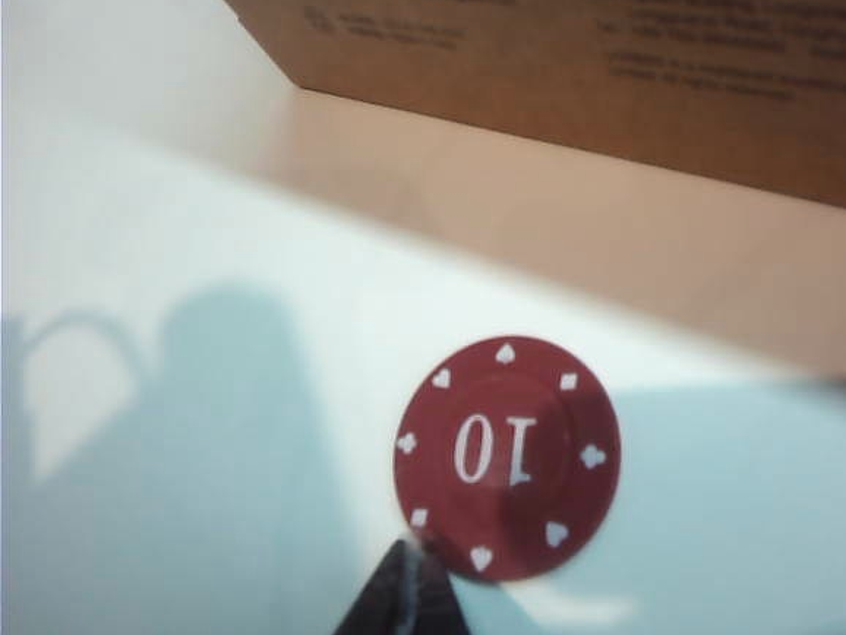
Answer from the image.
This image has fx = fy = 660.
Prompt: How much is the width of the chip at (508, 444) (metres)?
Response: 0.038 metres wide.

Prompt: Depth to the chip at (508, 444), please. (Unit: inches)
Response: I'd estimate 4.3 inches.

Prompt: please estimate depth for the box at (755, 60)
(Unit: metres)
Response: Estimated at 0.085 metres.

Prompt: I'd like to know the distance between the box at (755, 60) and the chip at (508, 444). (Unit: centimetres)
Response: approx 6.7 centimetres

